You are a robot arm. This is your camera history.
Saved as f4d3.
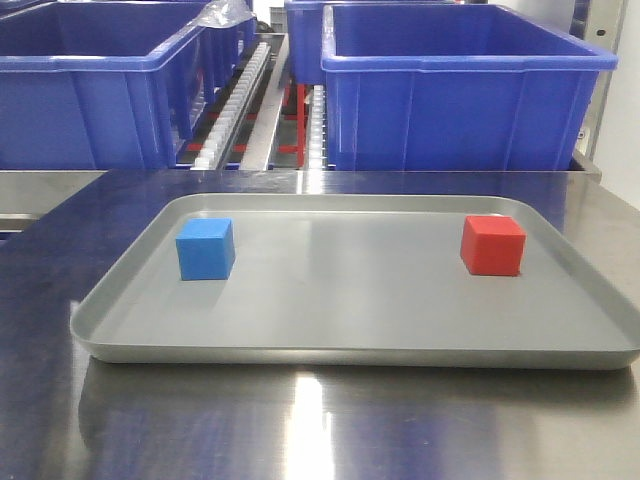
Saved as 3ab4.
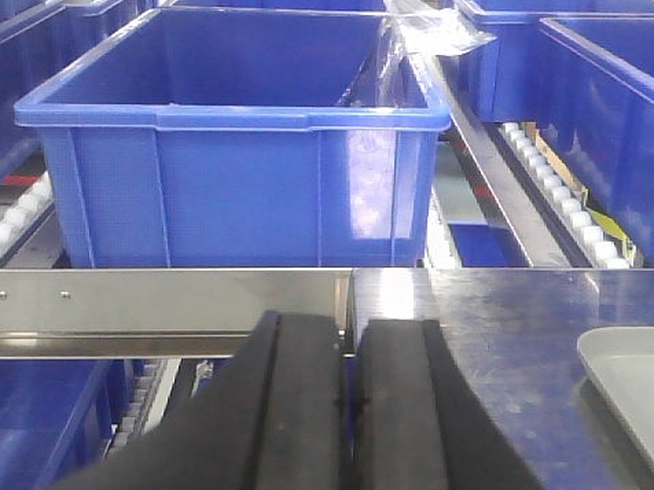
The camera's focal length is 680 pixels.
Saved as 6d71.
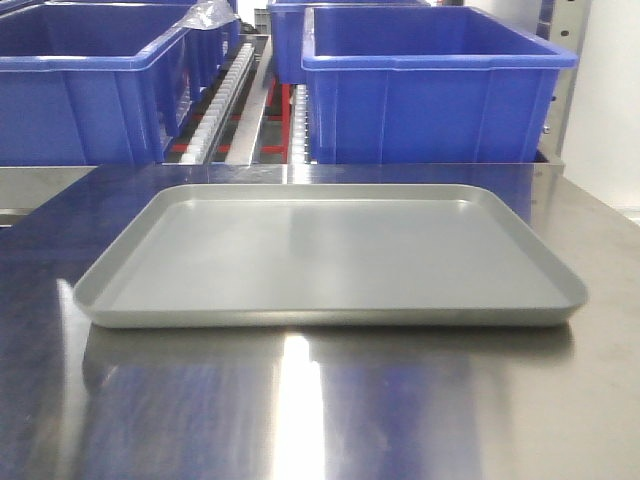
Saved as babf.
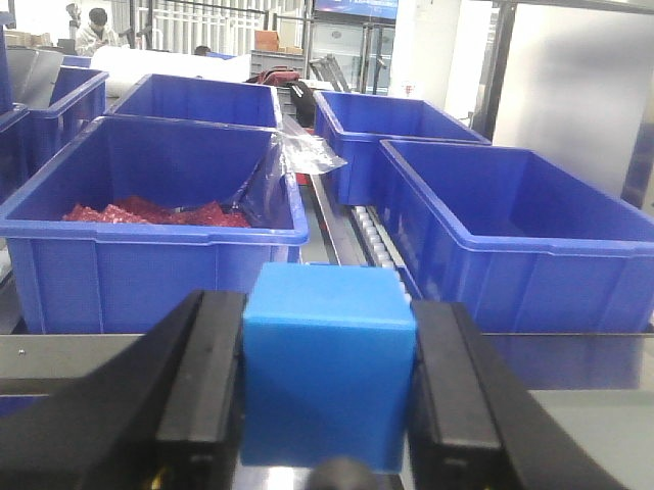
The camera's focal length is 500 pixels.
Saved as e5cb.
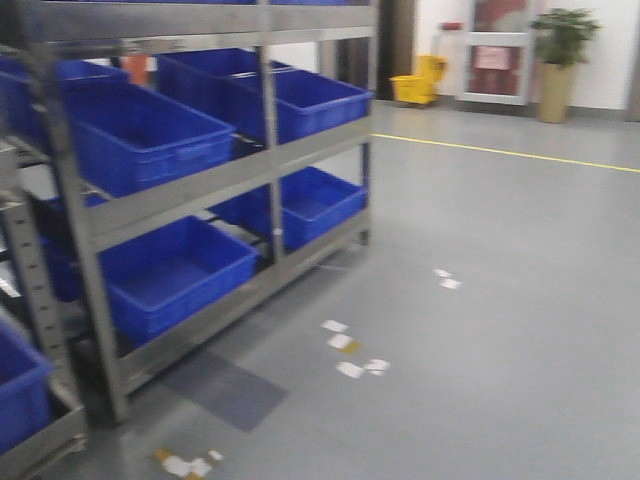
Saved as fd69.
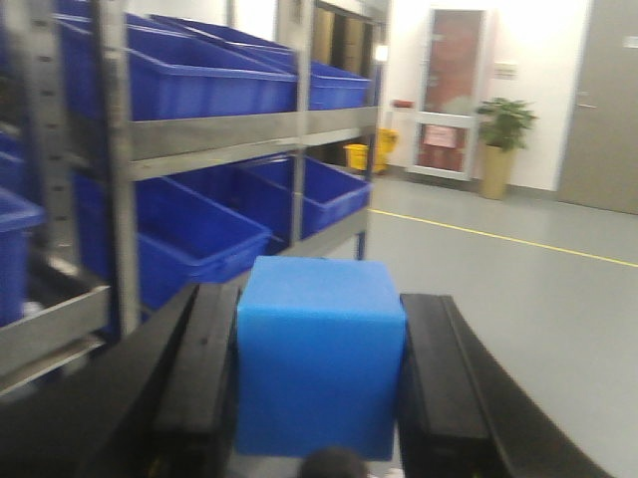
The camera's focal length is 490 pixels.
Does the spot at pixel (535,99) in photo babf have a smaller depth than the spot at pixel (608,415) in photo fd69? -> Yes
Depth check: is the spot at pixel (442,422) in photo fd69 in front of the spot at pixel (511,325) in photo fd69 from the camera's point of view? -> Yes
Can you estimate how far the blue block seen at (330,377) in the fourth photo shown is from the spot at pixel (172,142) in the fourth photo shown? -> Approx. 978 mm
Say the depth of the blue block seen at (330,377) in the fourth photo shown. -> Approx. 101 mm
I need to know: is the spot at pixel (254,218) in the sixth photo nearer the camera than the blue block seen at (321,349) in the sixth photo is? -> No
